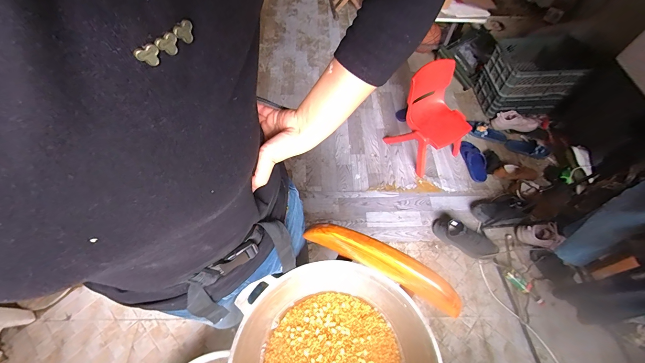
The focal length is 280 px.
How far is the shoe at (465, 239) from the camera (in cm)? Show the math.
Opposite edges: (433, 221), (496, 255)
Real size across the line of sight ≈ 34.7 cm
Size in pixels = √((496 - 433)² + (255 - 221)²) = 72 px
Depth = focal length × real size / size in pixels = 280 × 34.7 / 72 = 134.9 cm
